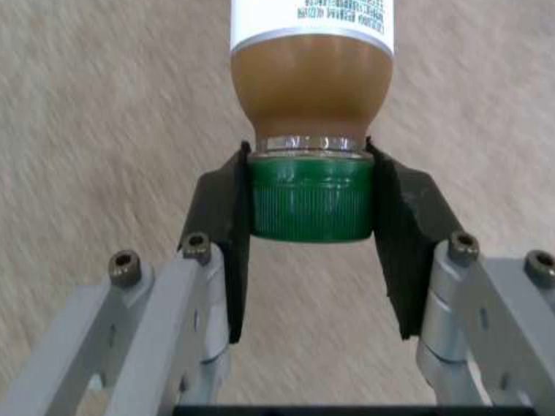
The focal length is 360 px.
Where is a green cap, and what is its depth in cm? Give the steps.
Pixel: (309, 198)
Endpoints: (253, 199), (371, 199)
Apparent span = 371 − 253 = 118 px
Real span ≈ 3.9 cm
Distance = focal length × real span ÷ apparent span = 360 × 3.9 ÷ 118 = 11.9 cm
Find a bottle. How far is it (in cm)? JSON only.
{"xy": [311, 26], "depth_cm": 10.4}
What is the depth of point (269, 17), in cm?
10.7
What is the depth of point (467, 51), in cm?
21.1
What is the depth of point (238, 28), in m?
0.12
